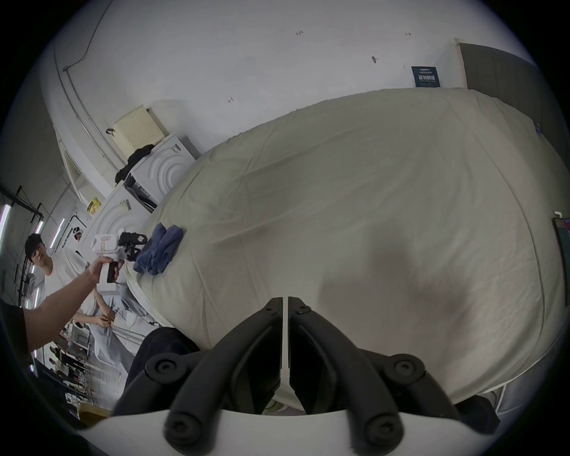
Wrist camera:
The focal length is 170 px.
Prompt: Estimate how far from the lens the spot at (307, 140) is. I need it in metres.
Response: approx. 0.438 metres

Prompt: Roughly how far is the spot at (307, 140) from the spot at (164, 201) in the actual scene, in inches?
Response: approx. 36.8 inches

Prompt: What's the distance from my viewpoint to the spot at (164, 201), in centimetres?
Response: approx. 87.4 centimetres

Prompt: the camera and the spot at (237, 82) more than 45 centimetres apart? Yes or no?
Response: yes

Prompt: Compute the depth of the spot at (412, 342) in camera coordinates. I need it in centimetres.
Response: approx. 10.5 centimetres

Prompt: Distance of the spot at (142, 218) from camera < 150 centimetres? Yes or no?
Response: yes

